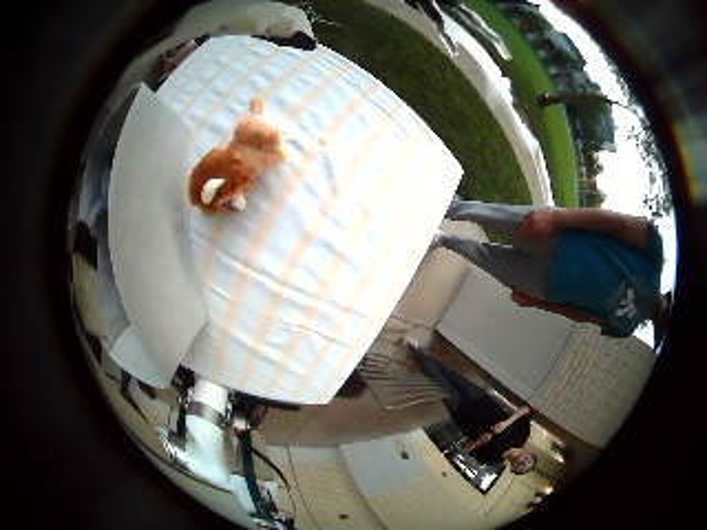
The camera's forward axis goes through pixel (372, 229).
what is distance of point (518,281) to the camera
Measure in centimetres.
I'd say 58 centimetres.
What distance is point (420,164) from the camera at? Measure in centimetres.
Roughly 31 centimetres.
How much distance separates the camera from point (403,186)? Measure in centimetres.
I'd say 30 centimetres.
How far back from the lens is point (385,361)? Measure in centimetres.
I'd estimate 91 centimetres.
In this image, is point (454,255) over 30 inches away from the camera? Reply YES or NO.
YES.
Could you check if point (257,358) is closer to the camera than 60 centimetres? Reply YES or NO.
YES.
